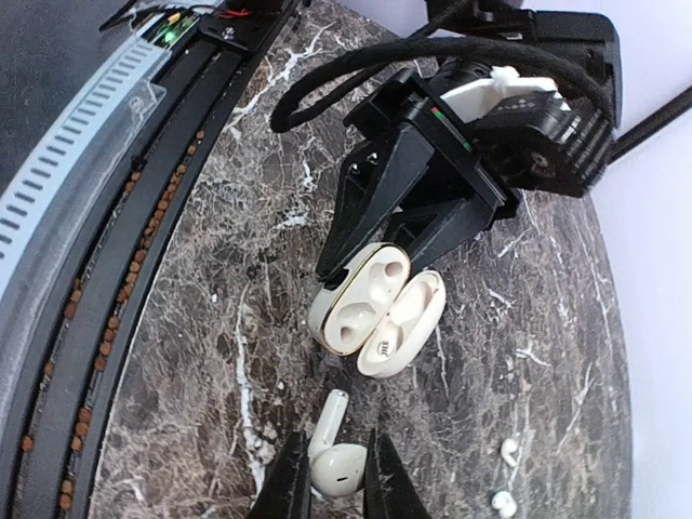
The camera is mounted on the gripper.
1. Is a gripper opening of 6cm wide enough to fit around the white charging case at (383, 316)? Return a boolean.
True
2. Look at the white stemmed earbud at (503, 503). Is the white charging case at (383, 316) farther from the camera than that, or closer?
closer
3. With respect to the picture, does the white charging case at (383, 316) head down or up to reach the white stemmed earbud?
down
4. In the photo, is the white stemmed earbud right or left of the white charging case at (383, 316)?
right
